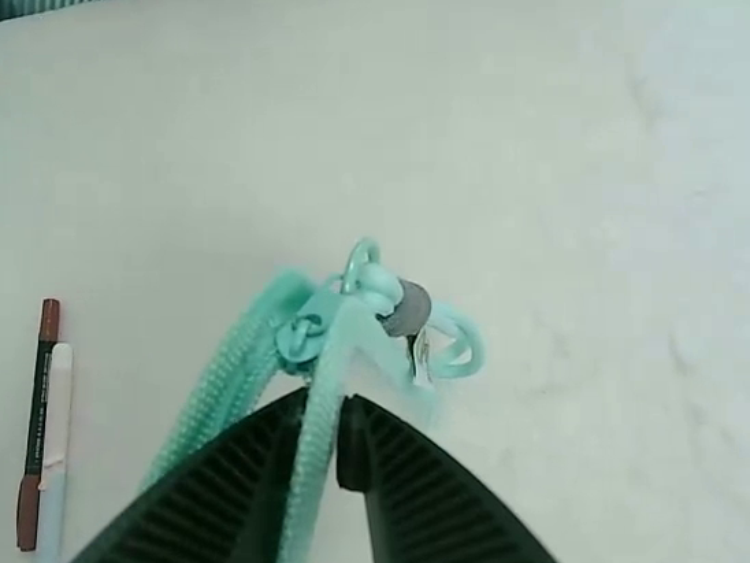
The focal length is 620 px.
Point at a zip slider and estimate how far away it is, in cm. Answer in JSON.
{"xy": [301, 339], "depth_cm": 14.2}
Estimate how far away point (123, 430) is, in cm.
31.1
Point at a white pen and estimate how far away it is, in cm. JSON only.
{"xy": [58, 421], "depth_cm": 31.8}
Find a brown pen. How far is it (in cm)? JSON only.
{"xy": [48, 332], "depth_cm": 31.7}
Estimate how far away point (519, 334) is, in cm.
27.6
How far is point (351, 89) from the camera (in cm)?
30.1
